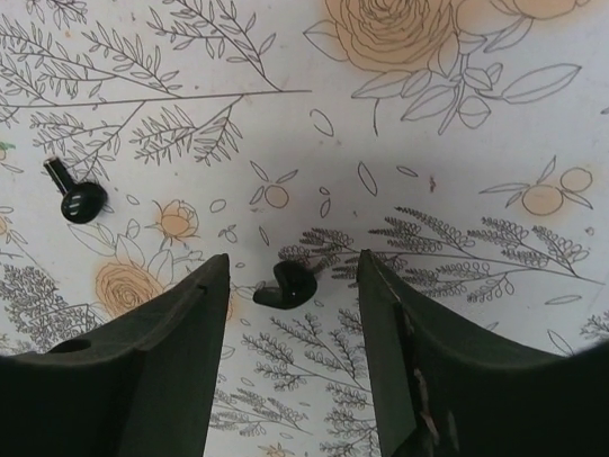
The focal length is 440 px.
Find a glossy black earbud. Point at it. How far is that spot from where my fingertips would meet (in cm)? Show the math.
Where the fingertips would meet: at (293, 264), depth ≈ 14.9 cm
Glossy black earbud: at (295, 287), depth ≈ 17.1 cm
Ahead = object depth − fingertip depth = 17.1 − 14.9 = 2.2 cm
Right of the fingertips ≈ 0.1 cm
Down from the fingertips ≈ 1.2 cm
Total distance = √(ahead² + right² + down²) = √(2.2² + 0.1² + 1.2²) = 2.5 cm
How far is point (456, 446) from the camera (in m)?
0.06
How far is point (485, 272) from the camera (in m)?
0.15
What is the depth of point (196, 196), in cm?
17.6
